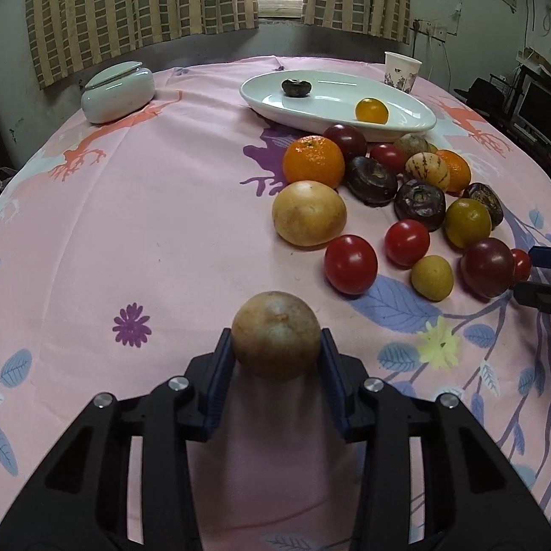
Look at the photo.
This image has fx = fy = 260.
Q1. Which side of the lidded pale ceramic jar @ (118, 91), left or right from the camera's view, can a gripper come in from sideways with no risk of bumping the tan round fruit @ (276, 333)?
A1. left

Q2. In a camera frame with z pointing forward, is the z-offset from the lidded pale ceramic jar @ (118, 91) to the tan round fruit @ (276, 333) negative or positive?
A2. negative

Q3. Counting objects from the left edge of the photo, would the lidded pale ceramic jar @ (118, 91) be counted before the tan round fruit @ (276, 333)?
A3. yes

